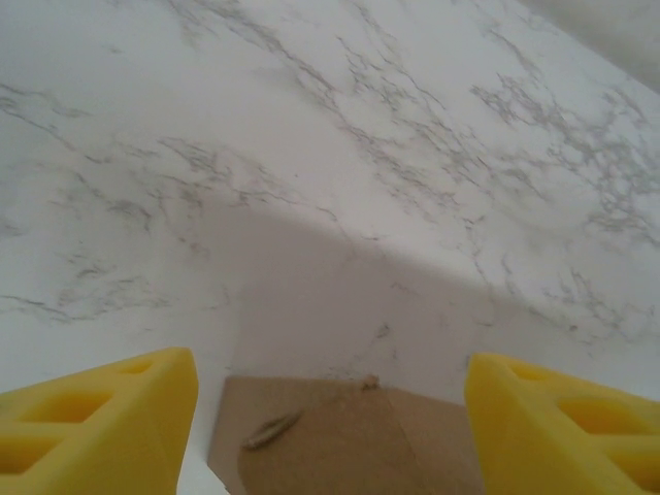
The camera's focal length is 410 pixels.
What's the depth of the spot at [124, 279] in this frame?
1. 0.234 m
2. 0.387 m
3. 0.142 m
1
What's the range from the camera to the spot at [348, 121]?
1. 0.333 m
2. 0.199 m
1
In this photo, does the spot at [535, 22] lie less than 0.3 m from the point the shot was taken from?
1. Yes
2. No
2
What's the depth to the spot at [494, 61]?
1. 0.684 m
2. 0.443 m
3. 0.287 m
2
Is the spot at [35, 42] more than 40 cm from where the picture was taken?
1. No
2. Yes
1
